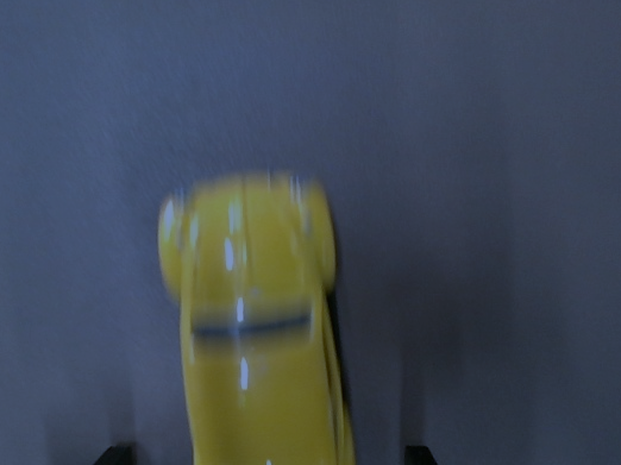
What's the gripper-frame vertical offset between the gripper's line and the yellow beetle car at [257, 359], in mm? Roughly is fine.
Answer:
Up: 46 millimeters.
